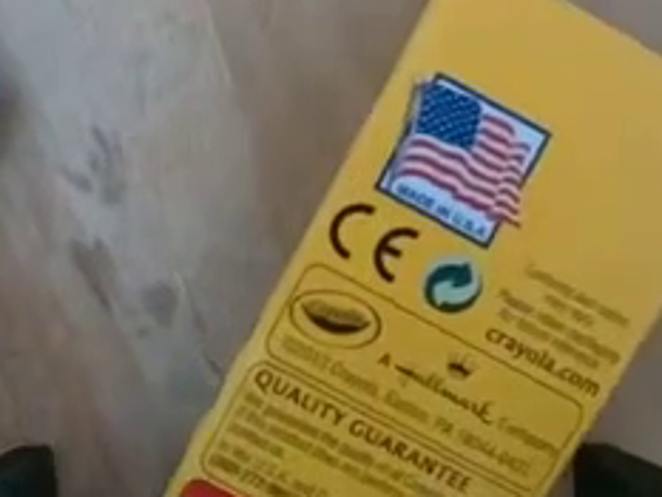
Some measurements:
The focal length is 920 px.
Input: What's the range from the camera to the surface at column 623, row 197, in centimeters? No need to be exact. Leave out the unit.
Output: 10
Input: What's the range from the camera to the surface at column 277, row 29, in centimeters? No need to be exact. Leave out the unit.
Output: 10
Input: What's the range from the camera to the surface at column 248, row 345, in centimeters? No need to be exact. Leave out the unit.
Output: 10
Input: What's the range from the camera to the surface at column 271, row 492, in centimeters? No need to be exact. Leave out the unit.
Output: 10
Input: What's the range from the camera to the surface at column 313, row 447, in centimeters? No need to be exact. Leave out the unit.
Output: 10
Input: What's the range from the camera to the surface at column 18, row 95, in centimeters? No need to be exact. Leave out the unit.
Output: 10
